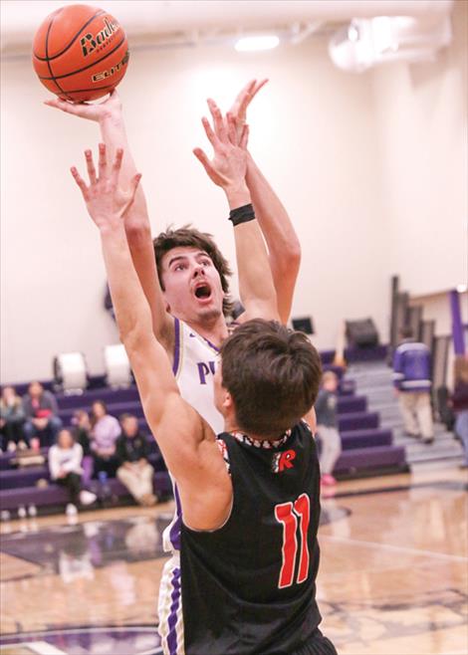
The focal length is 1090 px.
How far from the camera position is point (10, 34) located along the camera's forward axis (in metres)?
11.3

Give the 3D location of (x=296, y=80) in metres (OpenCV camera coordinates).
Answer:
(1.08, -4.29, 18.92)

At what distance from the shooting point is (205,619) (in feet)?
7.98

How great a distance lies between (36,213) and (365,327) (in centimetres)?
585

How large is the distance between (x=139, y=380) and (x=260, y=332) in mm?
302

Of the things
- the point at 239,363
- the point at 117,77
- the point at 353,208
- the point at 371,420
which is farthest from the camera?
the point at 353,208

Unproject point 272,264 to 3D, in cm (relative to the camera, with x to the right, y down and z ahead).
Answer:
(11, -19, 324)

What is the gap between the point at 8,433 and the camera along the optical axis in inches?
578

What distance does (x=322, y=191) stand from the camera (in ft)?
62.6

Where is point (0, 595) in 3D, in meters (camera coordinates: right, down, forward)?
(-1.71, 1.96, 8.00)

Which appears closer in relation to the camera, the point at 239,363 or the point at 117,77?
the point at 239,363

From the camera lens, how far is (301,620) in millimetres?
2480

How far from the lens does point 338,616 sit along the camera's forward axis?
631 centimetres

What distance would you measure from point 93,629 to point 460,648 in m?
2.25

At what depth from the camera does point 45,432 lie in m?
14.8

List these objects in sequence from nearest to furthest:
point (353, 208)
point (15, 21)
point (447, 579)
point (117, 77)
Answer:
point (117, 77), point (447, 579), point (15, 21), point (353, 208)

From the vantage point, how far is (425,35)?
46.6 ft

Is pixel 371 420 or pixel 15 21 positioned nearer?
pixel 15 21

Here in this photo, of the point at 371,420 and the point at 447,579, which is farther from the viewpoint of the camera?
the point at 371,420

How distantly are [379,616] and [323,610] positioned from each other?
0.42 meters

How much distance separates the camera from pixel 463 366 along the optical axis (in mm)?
11570

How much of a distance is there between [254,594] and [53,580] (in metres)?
6.45

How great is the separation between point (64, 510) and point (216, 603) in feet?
38.1
